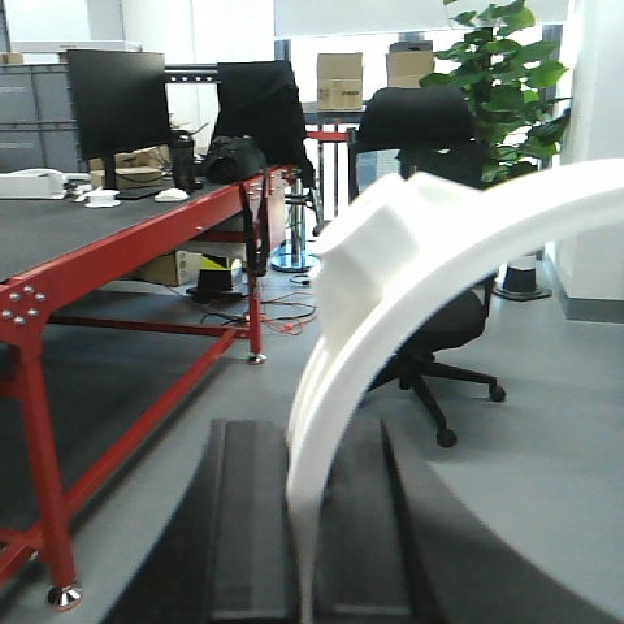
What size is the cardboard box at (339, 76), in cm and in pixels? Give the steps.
Physical size: about 27.2 cm
Endpoints: (339, 53), (339, 109)
Apparent size = 109 - 53 = 56 px
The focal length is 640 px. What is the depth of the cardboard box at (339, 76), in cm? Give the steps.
Distance from the camera = focal length * physical size / apparent size = 640 * 27.2 / 56 = 310.9 cm
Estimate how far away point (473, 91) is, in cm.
320.0
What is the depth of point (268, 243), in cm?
256.7
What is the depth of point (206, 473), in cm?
9.1
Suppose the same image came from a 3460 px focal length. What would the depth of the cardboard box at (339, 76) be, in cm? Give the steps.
Distance from the camera = focal length * physical size / apparent size = 3460 * 27.2 / 56 = 1680.6 cm
